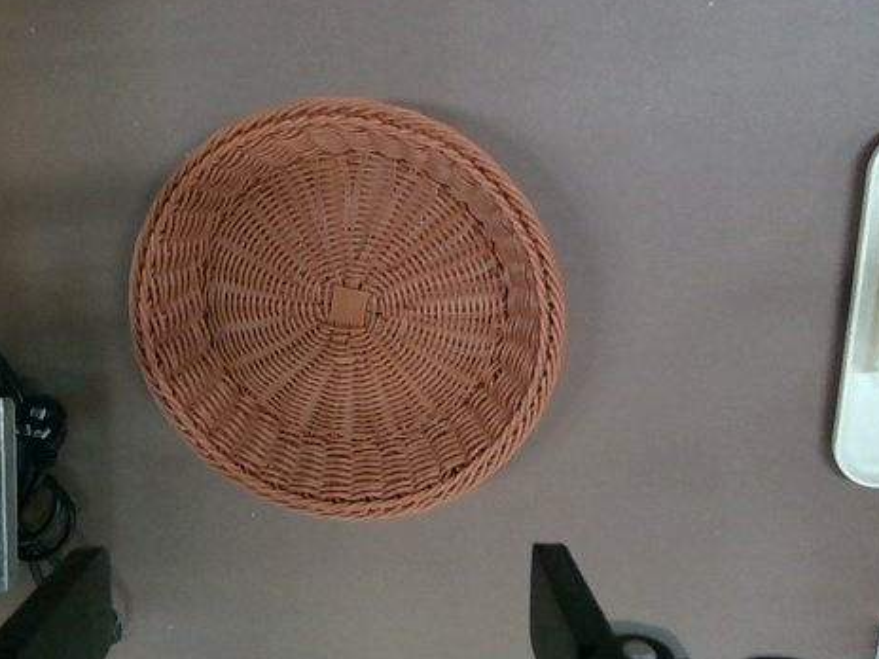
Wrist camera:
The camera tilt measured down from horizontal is 71 degrees.
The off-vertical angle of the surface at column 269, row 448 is 44 degrees.
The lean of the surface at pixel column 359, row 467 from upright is 48 degrees.
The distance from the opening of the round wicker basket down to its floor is 0.045 meters.
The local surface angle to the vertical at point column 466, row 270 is 88 degrees.
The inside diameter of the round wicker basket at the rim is 0.273 meters.
